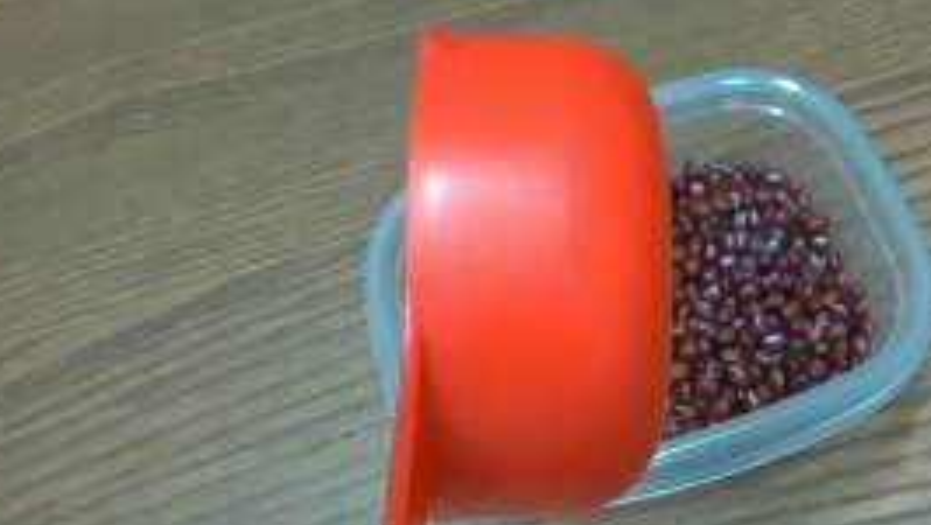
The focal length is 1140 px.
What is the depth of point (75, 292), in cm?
45.0
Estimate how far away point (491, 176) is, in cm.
9.3
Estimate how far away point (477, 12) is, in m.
0.482
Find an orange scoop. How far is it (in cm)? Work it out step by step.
Position in the image: (533, 383)
Edge pixels: (403, 333), (665, 350)
Size in the image = sqrt((665 - 403)**2 + (350 - 333)**2) = 263 px
Actual size ~ 2.2 cm
Distance = focal length * actual size / size in the image = 1140 * 2.2 / 263 = 9.5 cm
